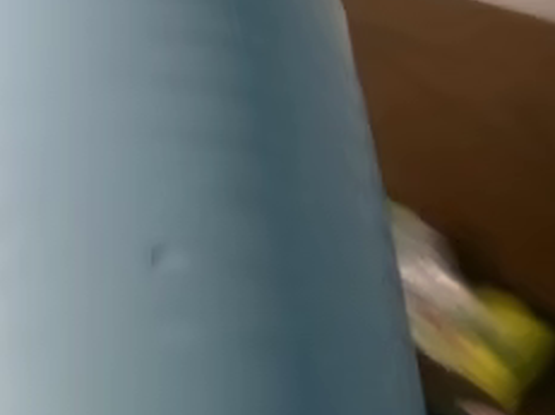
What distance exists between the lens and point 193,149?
0.255 feet

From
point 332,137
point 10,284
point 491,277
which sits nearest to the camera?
point 10,284

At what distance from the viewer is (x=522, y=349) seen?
0.489 m

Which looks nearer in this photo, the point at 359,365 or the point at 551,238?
the point at 359,365

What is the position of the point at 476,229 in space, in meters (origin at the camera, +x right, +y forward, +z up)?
(0.135, 0.575, -0.014)

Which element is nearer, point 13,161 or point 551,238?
point 13,161

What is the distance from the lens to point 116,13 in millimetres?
82

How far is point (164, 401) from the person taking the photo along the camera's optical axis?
0.218 feet

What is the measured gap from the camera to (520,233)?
0.557 meters

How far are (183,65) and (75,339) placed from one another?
0.031 meters

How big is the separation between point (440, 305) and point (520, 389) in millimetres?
71

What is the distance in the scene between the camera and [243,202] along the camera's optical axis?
0.078m

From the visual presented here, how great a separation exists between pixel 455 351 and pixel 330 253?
17.11 inches

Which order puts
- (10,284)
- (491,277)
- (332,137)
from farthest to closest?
(491,277) > (332,137) > (10,284)

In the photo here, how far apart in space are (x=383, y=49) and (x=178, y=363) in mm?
740

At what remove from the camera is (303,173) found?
0.278ft

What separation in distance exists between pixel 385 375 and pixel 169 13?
0.044 metres

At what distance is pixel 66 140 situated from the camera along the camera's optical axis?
0.247ft

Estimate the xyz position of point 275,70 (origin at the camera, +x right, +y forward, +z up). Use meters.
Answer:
(-0.001, 0.088, 0.015)

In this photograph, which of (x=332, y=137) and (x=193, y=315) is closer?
(x=193, y=315)

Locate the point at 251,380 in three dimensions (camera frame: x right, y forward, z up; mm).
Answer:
(-3, 70, -15)

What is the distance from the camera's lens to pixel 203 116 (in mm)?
80
